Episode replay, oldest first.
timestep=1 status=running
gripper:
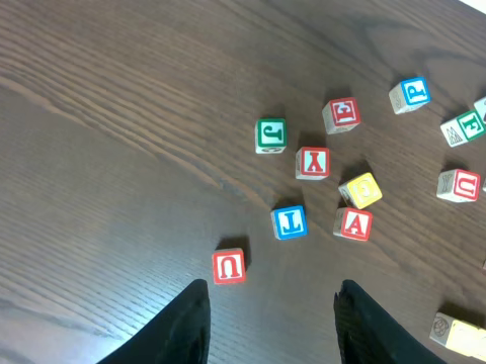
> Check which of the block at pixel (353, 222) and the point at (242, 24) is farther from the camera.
point at (242, 24)
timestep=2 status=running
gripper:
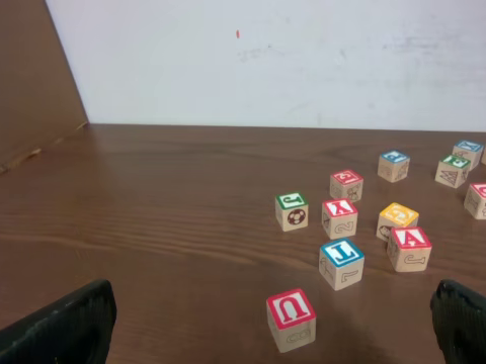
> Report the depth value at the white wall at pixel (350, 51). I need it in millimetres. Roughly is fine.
526
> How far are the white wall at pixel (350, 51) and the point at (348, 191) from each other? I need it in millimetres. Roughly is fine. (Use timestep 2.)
269
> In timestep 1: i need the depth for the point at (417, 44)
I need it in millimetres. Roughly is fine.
391
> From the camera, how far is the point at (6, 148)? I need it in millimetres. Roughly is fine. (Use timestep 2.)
577
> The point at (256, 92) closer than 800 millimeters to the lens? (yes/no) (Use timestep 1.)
yes
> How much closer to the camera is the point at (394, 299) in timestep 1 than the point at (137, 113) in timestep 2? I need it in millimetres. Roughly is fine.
346
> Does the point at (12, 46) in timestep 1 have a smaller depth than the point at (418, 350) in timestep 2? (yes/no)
no
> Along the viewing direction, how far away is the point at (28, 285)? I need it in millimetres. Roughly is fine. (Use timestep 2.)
341
